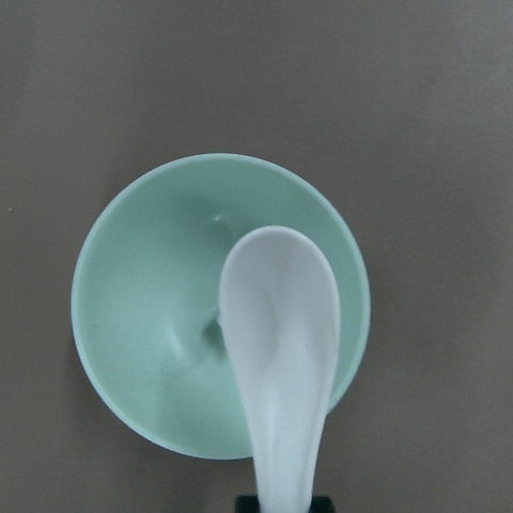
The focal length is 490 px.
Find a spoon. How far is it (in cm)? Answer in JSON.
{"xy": [278, 283], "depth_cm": 17.4}
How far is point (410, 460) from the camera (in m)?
0.252
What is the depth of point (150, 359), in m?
0.255
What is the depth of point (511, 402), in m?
0.247
